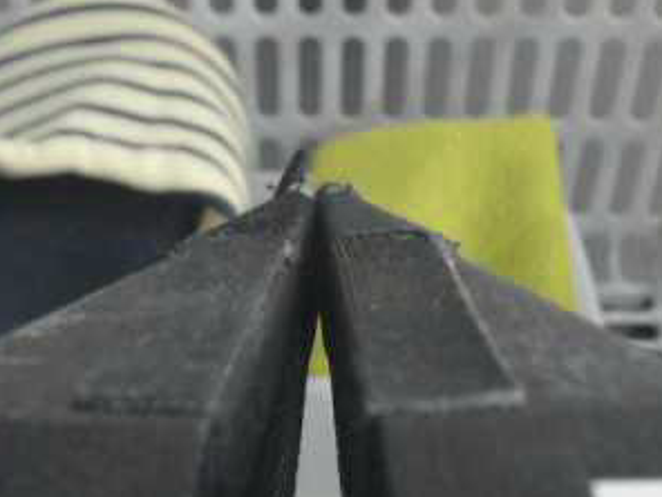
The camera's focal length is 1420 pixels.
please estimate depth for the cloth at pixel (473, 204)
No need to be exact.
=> Measured from the camera, the cloth at pixel (473, 204) is 425 millimetres away.
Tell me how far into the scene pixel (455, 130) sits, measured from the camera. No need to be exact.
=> Along the camera's viewing axis, pixel (455, 130) is 442 millimetres out.
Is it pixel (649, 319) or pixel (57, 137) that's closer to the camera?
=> Of pixel (649, 319) and pixel (57, 137), the shallower in depth is pixel (57, 137).
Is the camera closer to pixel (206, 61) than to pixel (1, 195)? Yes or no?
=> no
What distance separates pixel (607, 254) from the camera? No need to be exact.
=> The scene depth at pixel (607, 254) is 562 millimetres.
